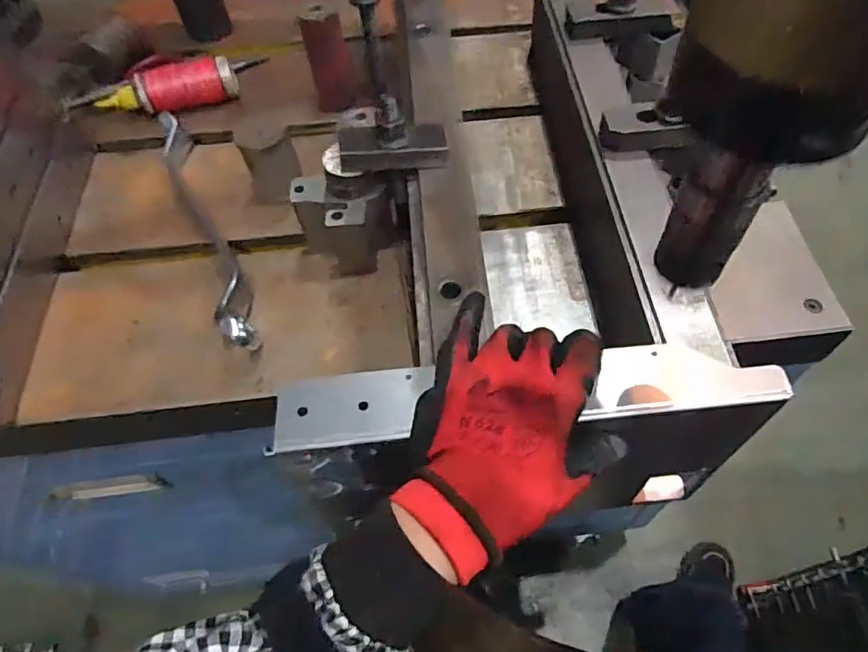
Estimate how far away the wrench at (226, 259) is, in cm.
48.1
